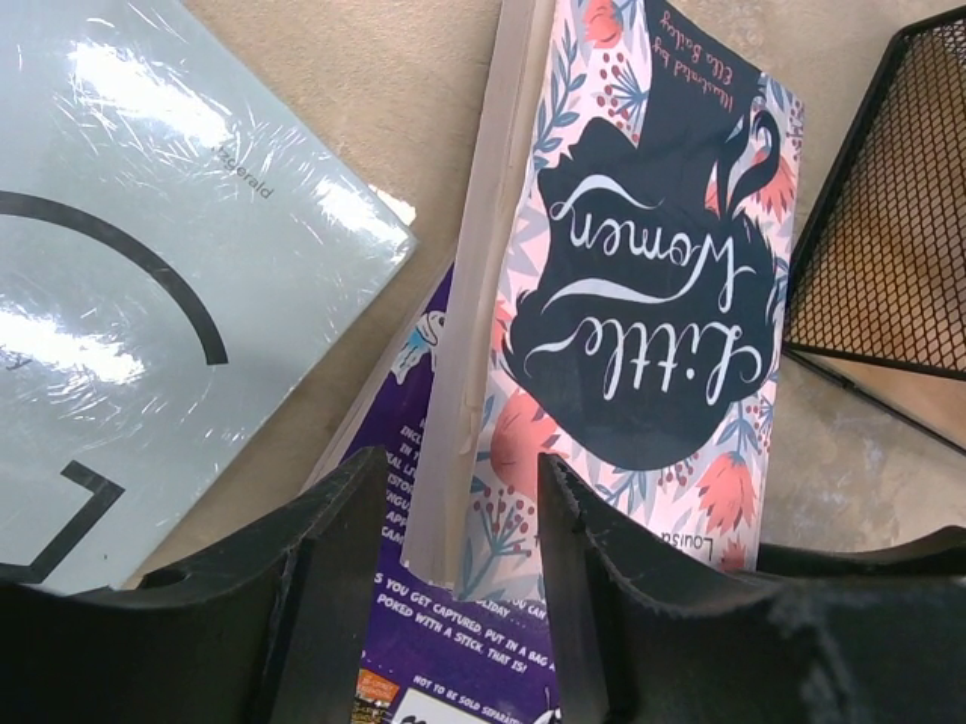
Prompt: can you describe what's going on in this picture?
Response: a black two-fingered gripper is positioned over a few books on a beige surface. one has a pink floral cover and lies on top of a purple one, with a shiny pale grey one off to the left. part of a black mesh item shows at the right edge.

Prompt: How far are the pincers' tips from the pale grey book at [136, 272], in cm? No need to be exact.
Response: 10 cm

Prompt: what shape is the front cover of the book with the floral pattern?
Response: it's a rectangle.

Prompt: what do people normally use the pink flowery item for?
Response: reading

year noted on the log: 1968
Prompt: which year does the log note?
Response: 1968

